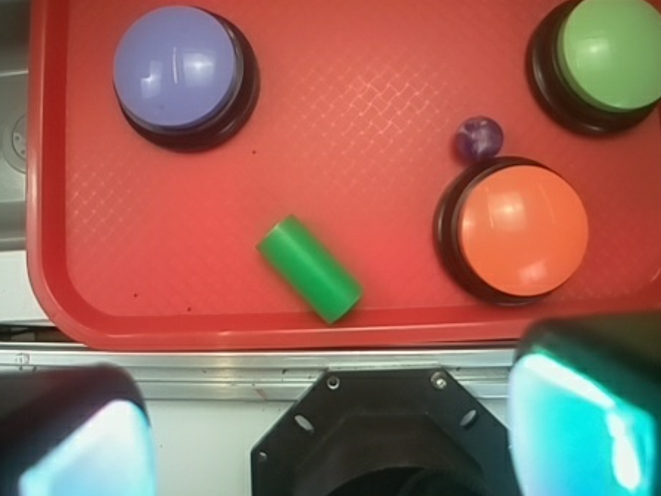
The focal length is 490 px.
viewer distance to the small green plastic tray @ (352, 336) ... Not in the image.
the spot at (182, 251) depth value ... 29.8 cm.
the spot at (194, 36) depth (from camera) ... 26.7 cm.
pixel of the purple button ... (179, 73)
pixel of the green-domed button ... (613, 52)
